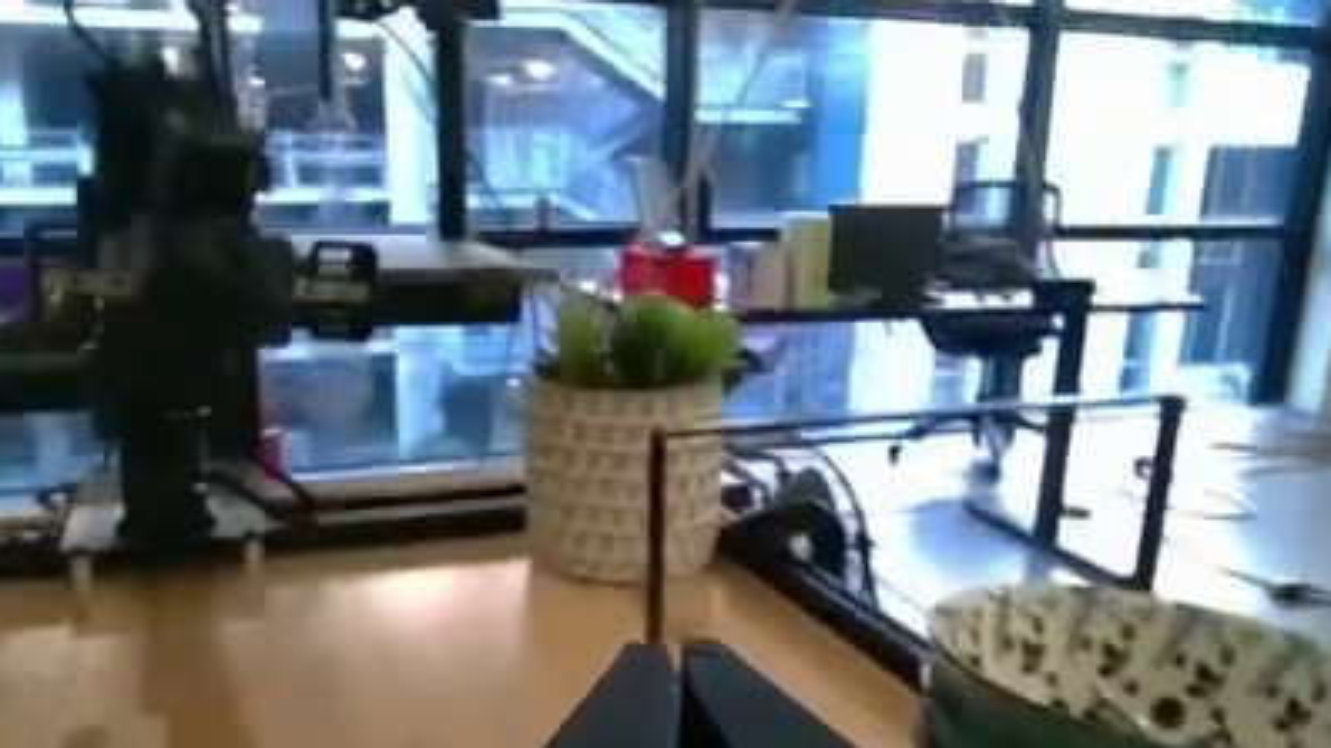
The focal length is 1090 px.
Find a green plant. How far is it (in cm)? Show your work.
Pixel: (645, 343)
Opposite edges: (551, 342), (739, 342)
Span in the image = 739 - 551 = 188 px
Physical span ≈ 12.2 cm
Depth = focal length × physical span / span in the image = 1090 × 12.2 / 188 = 70.7 cm
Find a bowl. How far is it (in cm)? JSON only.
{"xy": [1175, 709], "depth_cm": 33.1}
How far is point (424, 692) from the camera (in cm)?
55.8
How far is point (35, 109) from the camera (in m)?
3.06
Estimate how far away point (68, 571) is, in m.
0.71
